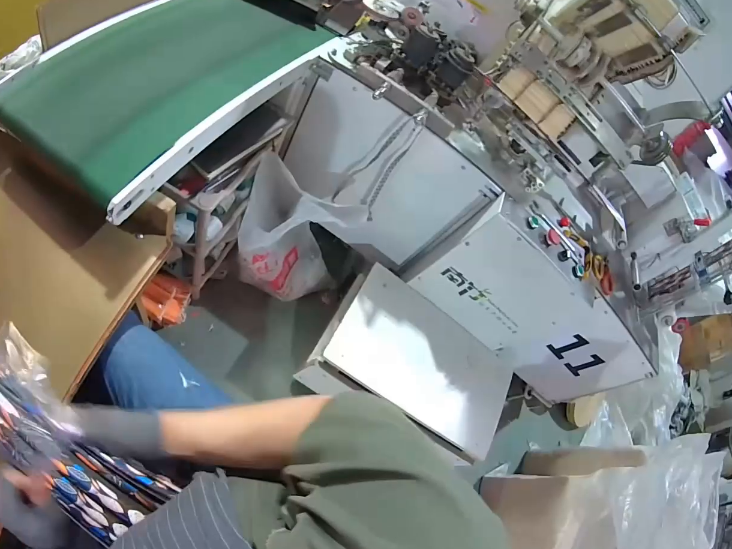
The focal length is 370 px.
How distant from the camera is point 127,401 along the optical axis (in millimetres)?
422

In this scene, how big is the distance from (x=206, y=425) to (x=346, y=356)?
0.603 m

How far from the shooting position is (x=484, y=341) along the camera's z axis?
1.105 meters

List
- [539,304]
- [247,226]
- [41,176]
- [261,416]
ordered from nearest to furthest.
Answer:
1. [261,416]
2. [41,176]
3. [247,226]
4. [539,304]

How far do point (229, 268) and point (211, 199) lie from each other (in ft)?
1.769

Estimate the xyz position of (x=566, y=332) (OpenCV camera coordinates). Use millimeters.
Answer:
(616, 166, 986)

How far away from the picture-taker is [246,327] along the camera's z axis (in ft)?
3.463

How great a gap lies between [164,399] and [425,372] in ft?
2.360

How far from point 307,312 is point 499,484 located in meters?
0.978

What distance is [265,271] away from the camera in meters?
0.852

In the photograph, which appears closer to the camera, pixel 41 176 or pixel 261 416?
pixel 261 416

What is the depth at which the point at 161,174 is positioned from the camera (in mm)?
448

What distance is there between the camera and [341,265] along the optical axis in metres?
1.289

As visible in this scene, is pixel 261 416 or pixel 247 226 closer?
pixel 261 416

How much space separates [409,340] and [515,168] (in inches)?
21.40

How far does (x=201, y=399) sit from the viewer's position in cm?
46.6

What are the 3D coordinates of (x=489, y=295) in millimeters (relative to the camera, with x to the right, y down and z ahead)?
(334, 52, 948)

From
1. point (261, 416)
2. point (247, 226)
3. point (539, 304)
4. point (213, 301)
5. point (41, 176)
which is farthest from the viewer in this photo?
point (213, 301)

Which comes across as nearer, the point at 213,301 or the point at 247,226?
the point at 247,226

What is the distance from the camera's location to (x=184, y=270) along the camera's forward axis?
93.7cm

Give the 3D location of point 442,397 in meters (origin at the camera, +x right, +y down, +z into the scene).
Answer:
(0.224, 0.339, 0.977)

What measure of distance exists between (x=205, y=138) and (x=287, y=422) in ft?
1.440

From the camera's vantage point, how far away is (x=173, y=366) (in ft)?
1.524
